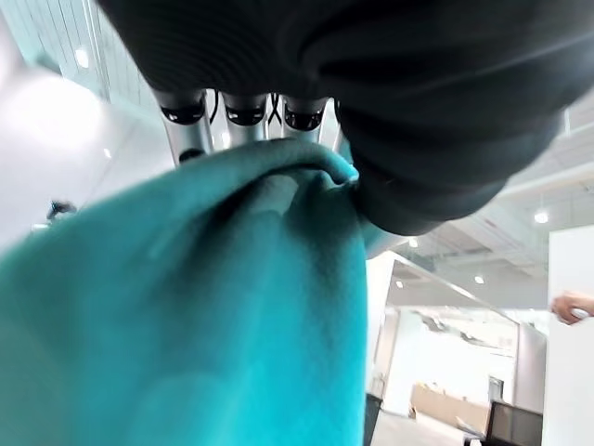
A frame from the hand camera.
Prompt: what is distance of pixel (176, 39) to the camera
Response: Close to 7.0 centimeters.

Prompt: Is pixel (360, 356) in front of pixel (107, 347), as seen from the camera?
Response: No

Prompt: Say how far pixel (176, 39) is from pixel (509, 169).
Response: They're about 8.6 centimeters apart.

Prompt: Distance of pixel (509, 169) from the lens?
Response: Depth: 7.0 centimeters.

